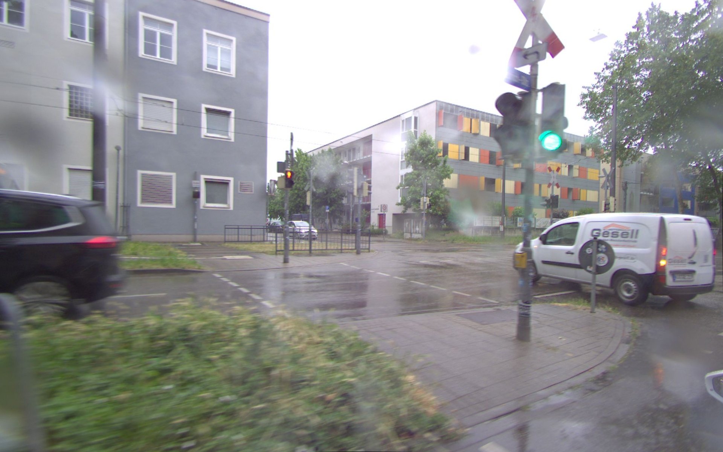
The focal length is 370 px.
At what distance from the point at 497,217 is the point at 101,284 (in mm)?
32179

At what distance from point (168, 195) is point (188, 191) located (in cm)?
102

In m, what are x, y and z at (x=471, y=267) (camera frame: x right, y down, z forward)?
(3.31, 1.15, 11.44)

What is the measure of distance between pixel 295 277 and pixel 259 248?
6.96 m

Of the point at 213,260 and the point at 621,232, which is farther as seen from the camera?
the point at 213,260

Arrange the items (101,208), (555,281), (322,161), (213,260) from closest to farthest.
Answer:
1. (101,208)
2. (555,281)
3. (213,260)
4. (322,161)

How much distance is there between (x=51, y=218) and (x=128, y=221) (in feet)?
2.73

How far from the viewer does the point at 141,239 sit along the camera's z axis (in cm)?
519

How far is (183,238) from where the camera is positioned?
66.6ft

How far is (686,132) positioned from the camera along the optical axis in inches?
1292

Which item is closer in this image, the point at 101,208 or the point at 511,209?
the point at 101,208

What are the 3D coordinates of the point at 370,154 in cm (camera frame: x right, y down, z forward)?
(79, -865, 4494)

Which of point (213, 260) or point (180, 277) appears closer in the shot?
point (180, 277)

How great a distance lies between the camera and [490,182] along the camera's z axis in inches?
1594

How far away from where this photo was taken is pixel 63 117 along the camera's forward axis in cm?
1759

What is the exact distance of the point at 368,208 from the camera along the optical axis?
4854 cm

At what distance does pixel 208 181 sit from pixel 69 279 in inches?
689

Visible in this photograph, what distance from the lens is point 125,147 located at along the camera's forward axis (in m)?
18.9

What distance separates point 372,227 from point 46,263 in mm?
36250

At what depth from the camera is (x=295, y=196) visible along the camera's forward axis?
51405mm

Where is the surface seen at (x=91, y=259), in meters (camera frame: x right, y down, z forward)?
(-3.47, 0.37, 4.71)

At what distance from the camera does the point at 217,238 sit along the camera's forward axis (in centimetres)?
2110

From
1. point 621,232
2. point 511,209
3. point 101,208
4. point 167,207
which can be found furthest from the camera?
point 511,209
